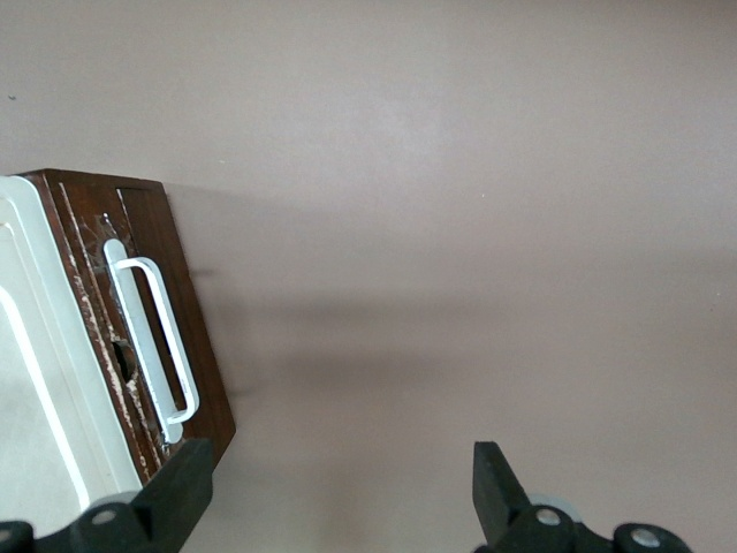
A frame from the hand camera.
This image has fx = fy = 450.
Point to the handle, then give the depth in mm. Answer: (141, 327), 435mm
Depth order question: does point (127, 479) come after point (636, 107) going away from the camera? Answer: no
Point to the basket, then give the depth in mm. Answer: not in view
